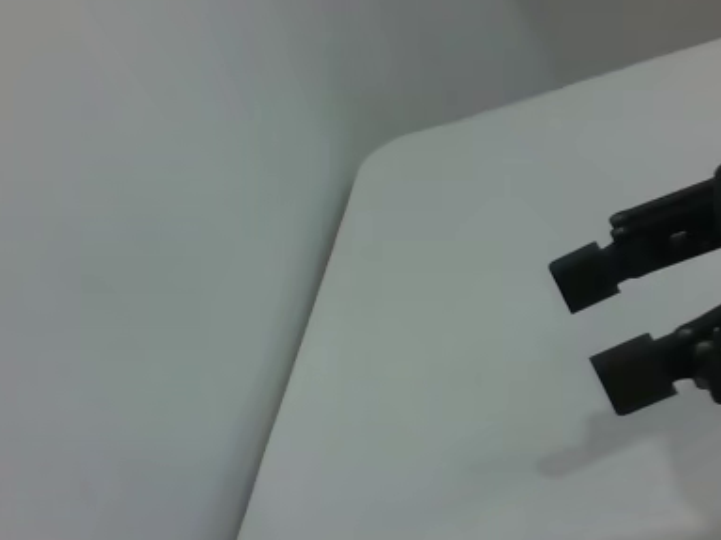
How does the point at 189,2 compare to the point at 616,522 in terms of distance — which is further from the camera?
the point at 189,2

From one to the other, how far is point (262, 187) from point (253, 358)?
0.097 m

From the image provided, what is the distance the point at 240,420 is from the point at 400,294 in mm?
112

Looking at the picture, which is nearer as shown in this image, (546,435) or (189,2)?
(546,435)

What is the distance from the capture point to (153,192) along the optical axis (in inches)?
20.52

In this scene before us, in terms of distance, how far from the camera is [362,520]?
1.585ft

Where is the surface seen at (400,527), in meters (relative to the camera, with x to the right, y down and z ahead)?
(0.016, 0.107, 0.472)

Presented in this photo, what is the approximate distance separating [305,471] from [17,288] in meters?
0.164

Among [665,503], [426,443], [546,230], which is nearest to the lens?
[665,503]

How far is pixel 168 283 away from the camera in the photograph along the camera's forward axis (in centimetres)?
52.0

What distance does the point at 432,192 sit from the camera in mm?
674

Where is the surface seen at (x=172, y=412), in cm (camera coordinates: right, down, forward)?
(-8.4, 6.4, 50.4)

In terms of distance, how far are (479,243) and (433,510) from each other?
0.184m

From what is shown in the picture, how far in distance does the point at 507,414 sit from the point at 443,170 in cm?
22.6

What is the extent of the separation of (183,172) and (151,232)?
4.5 centimetres

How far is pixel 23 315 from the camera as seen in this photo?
428 mm

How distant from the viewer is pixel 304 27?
0.688m

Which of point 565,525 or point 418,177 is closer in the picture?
point 565,525

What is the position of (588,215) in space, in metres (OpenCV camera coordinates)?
(0.116, -0.028, 0.595)

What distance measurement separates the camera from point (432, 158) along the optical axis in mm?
705

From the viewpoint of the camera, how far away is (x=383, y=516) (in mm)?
480

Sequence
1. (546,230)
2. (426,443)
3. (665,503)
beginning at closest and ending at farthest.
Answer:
(665,503)
(426,443)
(546,230)

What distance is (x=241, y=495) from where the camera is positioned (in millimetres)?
542
